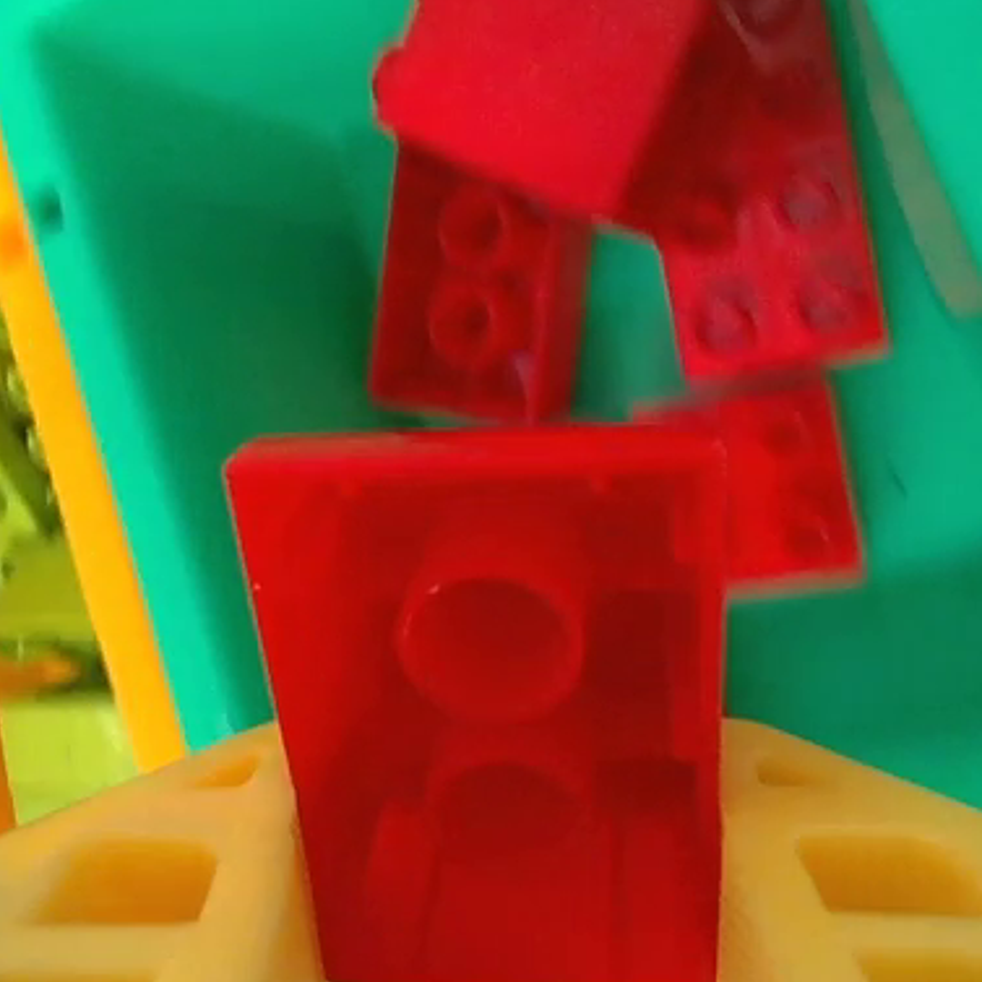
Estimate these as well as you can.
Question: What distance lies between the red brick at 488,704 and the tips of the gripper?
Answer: 0.027m.

